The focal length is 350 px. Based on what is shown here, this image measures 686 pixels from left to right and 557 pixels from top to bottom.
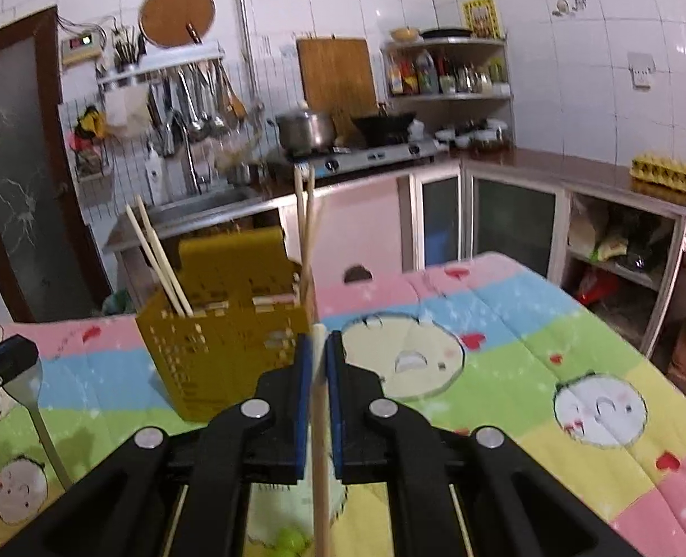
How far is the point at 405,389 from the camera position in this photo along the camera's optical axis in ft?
1.06

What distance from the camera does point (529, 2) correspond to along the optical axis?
121.0 centimetres

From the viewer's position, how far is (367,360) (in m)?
0.37

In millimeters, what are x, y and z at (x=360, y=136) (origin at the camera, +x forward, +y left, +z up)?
(1605, -96, 697)

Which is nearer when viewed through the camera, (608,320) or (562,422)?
(562,422)

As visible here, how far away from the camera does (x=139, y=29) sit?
1.05 m

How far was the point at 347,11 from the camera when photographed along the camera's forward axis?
151.5 centimetres

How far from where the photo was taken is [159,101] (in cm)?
122.2

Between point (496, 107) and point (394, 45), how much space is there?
702mm

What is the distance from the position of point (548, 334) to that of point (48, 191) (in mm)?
1851

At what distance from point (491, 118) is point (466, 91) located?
29.8 cm

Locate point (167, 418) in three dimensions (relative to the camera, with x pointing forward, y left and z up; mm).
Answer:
(309, 180, -152)

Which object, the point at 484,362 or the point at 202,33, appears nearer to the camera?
the point at 484,362

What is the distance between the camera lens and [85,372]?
0.36 meters

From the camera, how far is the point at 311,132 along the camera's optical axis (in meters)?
1.29

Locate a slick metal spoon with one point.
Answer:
(33,400)

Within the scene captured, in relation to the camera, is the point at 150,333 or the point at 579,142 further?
the point at 579,142

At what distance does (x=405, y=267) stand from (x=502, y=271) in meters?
1.15
